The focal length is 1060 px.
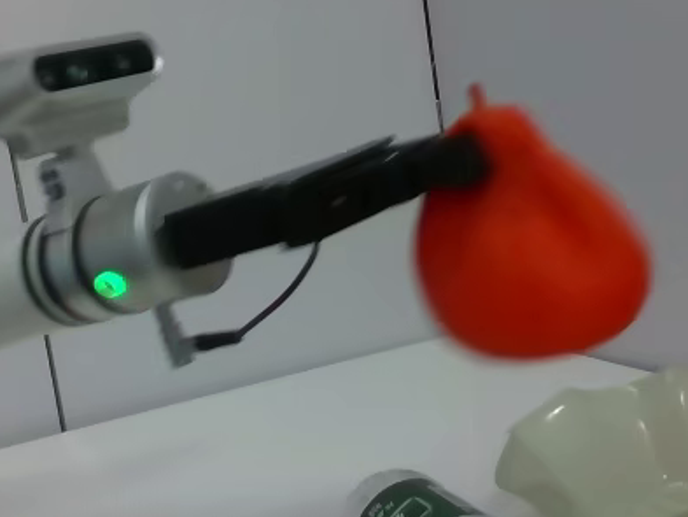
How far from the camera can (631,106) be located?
2.633ft

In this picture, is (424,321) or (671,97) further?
(424,321)

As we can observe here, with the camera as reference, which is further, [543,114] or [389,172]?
[543,114]

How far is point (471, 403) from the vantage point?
831 mm

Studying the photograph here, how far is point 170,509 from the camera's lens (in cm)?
69.3

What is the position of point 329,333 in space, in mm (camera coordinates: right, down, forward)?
(-13, 72, 1016)

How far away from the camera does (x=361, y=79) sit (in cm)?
100.1

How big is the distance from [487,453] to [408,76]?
0.431 meters

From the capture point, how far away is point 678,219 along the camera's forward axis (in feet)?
2.569

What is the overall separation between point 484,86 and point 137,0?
0.318 m

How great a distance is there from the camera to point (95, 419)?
3.067 ft

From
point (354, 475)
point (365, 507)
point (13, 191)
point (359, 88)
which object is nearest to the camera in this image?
point (365, 507)

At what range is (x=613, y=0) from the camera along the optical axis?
79.4cm

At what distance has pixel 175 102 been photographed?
932mm

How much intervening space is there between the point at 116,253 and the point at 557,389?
46.5 cm

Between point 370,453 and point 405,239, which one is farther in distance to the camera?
point 405,239

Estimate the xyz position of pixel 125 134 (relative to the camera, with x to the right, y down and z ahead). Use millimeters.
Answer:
(-191, -109, 917)

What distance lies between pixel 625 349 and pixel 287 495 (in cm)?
32.8

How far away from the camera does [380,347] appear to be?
1039 millimetres

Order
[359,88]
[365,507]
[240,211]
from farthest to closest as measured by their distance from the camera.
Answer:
[359,88] > [365,507] > [240,211]

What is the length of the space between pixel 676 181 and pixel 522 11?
0.211m

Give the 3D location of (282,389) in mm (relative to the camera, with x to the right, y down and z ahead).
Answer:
(-55, 117, 944)

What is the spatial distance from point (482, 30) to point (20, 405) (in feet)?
1.712
